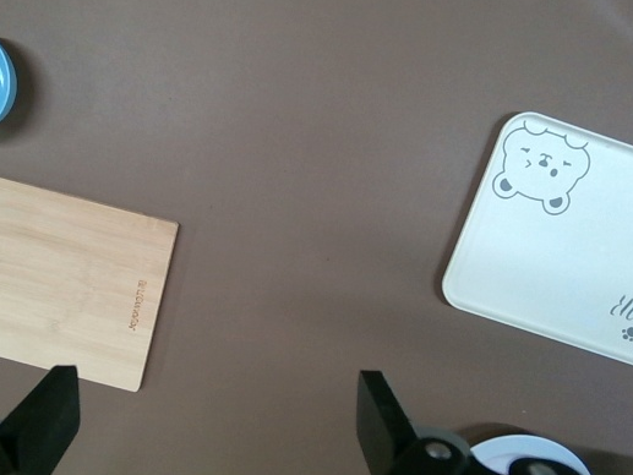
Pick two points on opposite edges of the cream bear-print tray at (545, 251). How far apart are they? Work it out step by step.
Physical span ≈ 26.6 cm
Opposite edges: (536, 332), (599, 135)
Apparent span = √((599 − 536)² + (332 − 135)²) = 207 px
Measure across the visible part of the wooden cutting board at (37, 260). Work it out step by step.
Physical span ≈ 23.8 cm
Opposite edges: (13, 359), (55, 192)
Apparent span = √((55 − 13)² + (359 − 192)²) = 172 px
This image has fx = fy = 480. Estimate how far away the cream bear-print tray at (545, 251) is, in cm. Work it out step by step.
Depth = focal length × physical span / apparent span = 480 × 26.6 / 207 = 61.7 cm
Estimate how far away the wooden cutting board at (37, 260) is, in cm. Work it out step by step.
Depth = focal length × physical span / apparent span = 480 × 23.8 / 172 = 66.4 cm
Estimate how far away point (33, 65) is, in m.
0.600
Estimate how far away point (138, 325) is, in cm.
62.9
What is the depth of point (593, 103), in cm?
59.3
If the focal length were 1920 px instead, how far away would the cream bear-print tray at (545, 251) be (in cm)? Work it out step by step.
Depth = focal length × physical span / apparent span = 1920 × 26.6 / 207 = 246.7 cm
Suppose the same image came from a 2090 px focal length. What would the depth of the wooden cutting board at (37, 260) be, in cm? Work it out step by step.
Depth = focal length × physical span / apparent span = 2090 × 23.8 / 172 = 289.2 cm
